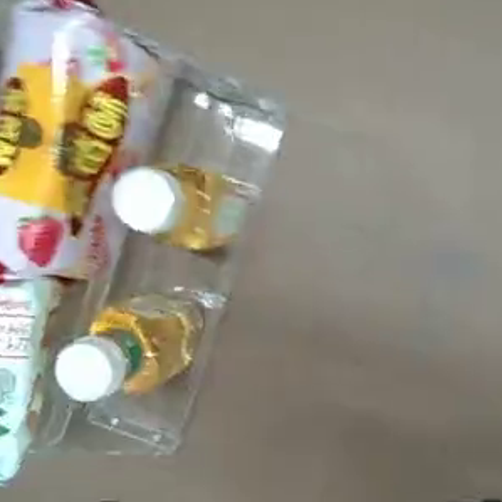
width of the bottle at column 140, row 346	7 centimetres.
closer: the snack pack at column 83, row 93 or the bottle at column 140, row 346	The snack pack.
